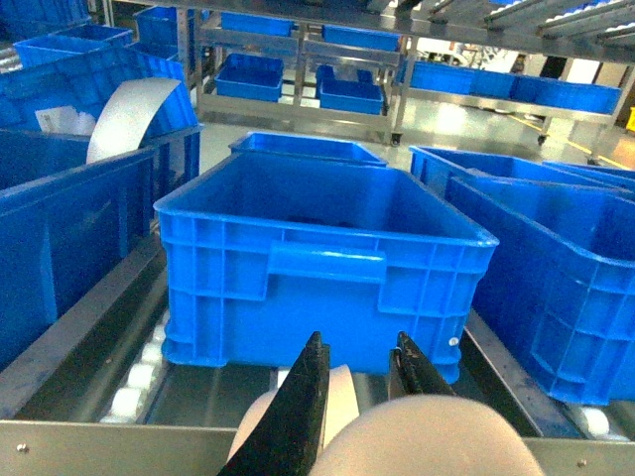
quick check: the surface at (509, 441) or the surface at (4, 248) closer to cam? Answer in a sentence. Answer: The surface at (509, 441) and the surface at (4, 248) differ in depth, and the closer of them is the surface at (509, 441).
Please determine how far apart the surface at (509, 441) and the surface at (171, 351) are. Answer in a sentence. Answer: The distance from the surface at (509, 441) to the surface at (171, 351) is 391 mm.
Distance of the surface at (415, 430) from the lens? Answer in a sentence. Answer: Measured from the camera, the surface at (415, 430) is 64 mm away.
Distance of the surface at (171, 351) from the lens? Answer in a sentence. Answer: The z-distance from the camera to the surface at (171, 351) is 401 mm.
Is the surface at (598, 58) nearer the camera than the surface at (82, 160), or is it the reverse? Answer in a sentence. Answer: Of the surface at (598, 58) and the surface at (82, 160), the lower depth value goes to the surface at (82, 160).
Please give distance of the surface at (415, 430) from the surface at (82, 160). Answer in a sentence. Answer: The Euclidean distance from the surface at (415, 430) to the surface at (82, 160) measures 815 mm.
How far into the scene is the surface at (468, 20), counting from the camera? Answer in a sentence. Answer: The distance between the lens and the surface at (468, 20) is 1046 mm.
